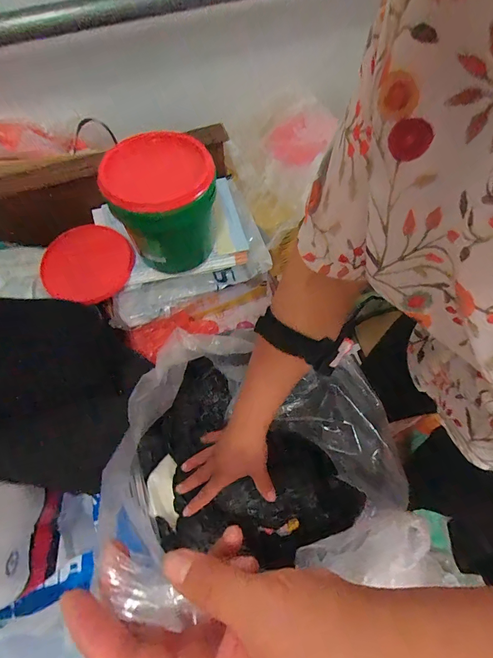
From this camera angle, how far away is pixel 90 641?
5.80 inches

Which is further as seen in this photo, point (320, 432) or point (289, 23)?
point (289, 23)

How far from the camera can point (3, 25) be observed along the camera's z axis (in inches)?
21.00

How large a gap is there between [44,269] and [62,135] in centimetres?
28.5

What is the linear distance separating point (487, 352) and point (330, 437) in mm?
263

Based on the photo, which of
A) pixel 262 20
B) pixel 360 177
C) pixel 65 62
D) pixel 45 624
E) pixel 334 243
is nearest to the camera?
pixel 360 177

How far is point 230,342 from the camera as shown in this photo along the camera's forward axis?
441 millimetres

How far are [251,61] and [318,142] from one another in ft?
0.870

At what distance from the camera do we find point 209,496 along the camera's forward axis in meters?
0.435

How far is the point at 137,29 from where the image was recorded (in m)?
0.623

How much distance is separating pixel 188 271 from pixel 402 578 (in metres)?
0.606

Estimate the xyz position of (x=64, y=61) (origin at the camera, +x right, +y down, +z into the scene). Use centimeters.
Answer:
(-35.4, -51.9, 64.4)

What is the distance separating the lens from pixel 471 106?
0.180m

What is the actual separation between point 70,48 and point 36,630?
97.5 centimetres

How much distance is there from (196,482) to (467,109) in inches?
19.01

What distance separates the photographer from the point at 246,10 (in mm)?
696

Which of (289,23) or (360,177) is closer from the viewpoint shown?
(360,177)

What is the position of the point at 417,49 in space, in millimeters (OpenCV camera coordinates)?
(87, -142, 169)

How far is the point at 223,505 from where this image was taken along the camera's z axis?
487mm

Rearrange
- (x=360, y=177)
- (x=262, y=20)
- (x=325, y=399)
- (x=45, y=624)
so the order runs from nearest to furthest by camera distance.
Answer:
(x=360, y=177)
(x=325, y=399)
(x=45, y=624)
(x=262, y=20)

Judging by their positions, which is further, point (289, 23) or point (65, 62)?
point (289, 23)

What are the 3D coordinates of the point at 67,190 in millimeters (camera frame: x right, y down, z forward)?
(-378, -293, 700)

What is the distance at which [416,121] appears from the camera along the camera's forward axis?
19.3 cm
